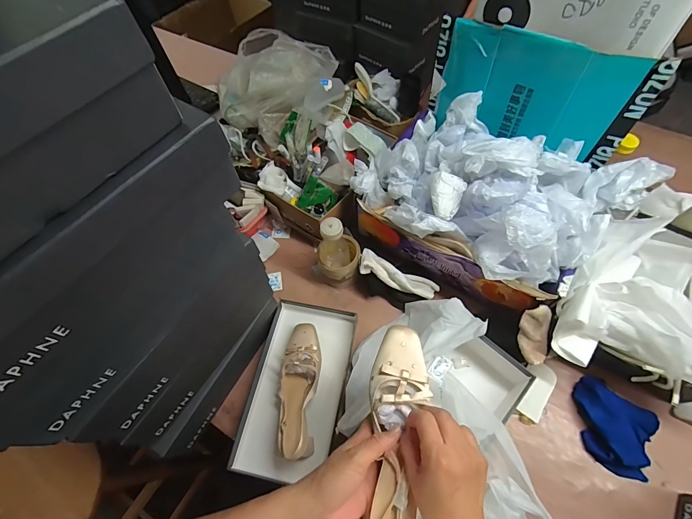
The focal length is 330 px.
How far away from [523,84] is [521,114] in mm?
55

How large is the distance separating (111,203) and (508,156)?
1.752 feet

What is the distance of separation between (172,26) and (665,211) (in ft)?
7.320

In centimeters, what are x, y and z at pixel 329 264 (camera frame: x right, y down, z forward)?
(-3.7, 1.1, 74.1)

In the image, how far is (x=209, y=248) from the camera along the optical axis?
39.5 cm

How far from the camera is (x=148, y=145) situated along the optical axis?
0.278 metres

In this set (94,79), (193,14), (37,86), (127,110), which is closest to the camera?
(37,86)

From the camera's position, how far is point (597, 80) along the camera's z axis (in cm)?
52.4

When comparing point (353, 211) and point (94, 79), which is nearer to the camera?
point (94, 79)

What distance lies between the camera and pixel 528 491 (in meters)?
0.435

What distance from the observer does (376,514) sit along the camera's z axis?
350 mm

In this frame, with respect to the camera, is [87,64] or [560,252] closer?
[87,64]

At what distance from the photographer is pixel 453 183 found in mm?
563

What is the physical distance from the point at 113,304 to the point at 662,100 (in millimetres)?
2575

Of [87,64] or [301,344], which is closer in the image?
[87,64]

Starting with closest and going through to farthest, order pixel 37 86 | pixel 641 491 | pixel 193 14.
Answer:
pixel 37 86 < pixel 641 491 < pixel 193 14

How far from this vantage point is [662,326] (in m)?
0.481

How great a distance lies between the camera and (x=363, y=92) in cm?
86.1

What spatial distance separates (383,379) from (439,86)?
0.602m

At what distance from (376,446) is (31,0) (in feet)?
1.653

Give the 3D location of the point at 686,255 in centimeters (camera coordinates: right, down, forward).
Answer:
(57.6, -0.7, 56.2)

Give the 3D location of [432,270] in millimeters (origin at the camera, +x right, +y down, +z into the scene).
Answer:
(179, 23, 689)

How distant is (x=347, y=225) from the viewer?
2.459 ft
